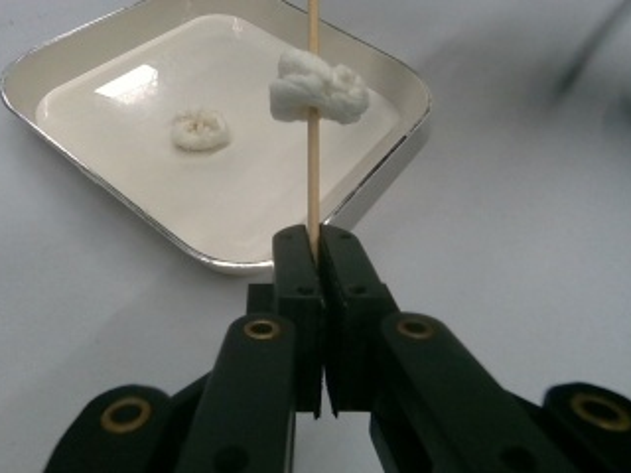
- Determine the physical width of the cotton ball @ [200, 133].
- About 0.9 in.
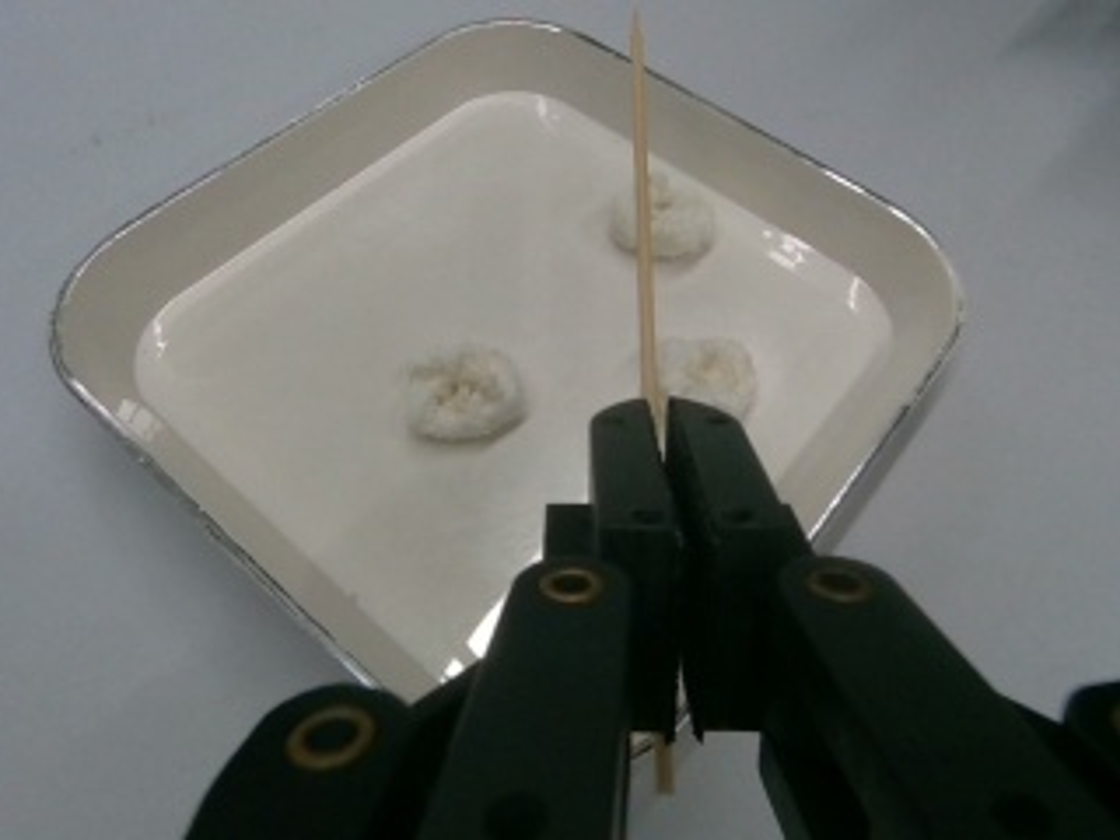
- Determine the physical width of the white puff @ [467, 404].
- About 0.9 in.
